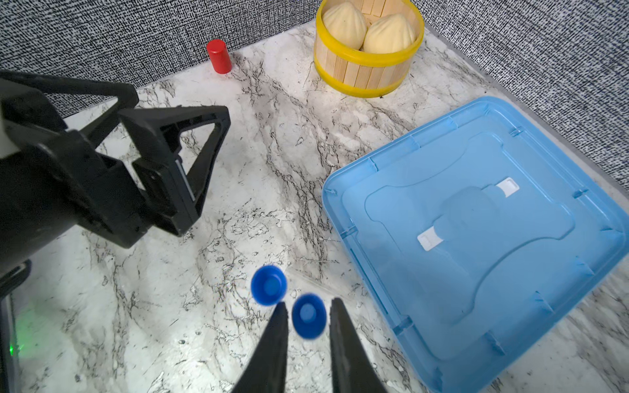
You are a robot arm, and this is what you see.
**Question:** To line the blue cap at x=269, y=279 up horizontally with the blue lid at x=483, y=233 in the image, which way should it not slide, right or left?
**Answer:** left

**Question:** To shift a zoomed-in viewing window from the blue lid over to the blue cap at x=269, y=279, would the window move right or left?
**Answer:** left

